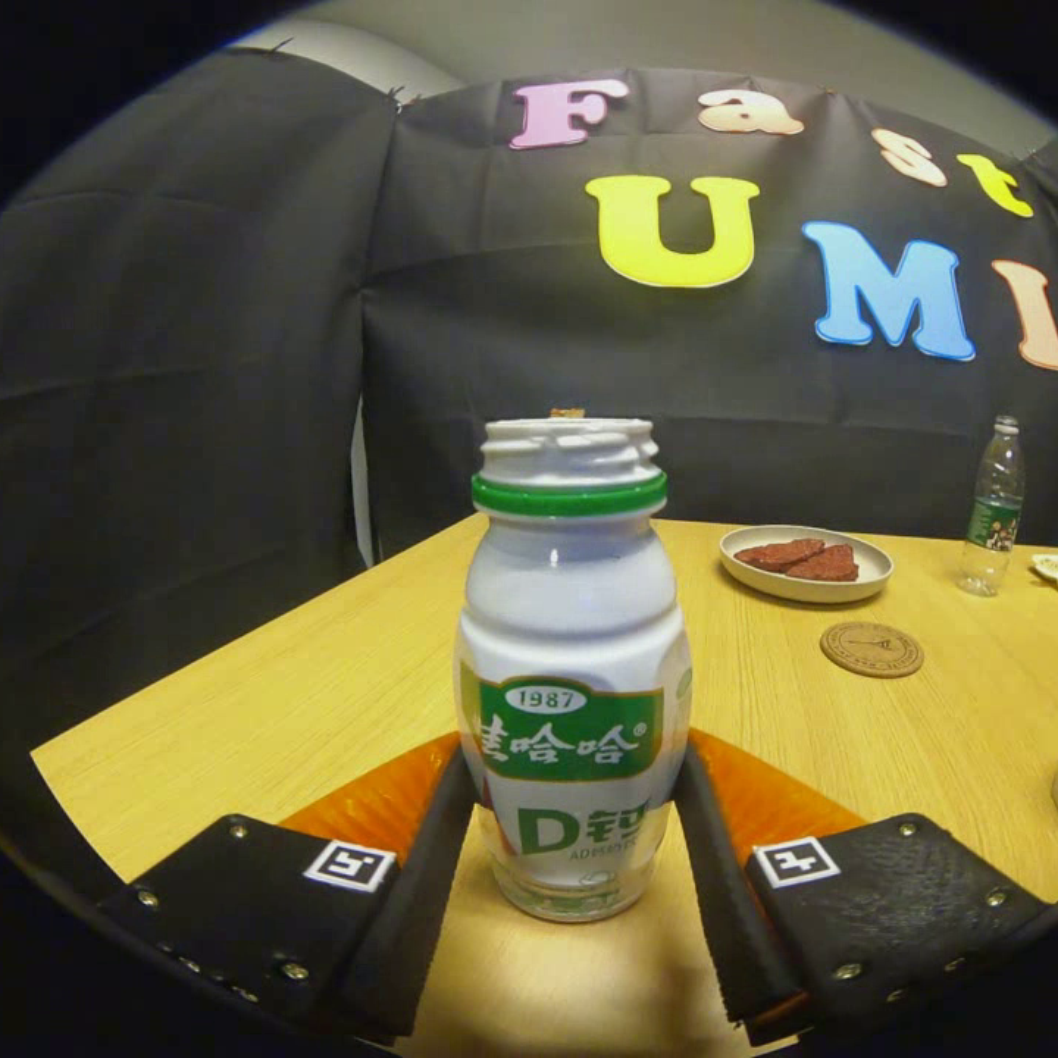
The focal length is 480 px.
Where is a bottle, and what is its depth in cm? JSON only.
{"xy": [573, 661], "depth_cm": 8.8}
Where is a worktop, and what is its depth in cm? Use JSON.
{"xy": [288, 704], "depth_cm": 24.5}
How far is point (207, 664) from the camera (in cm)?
27.7
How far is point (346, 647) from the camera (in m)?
0.32
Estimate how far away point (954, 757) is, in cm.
17.6
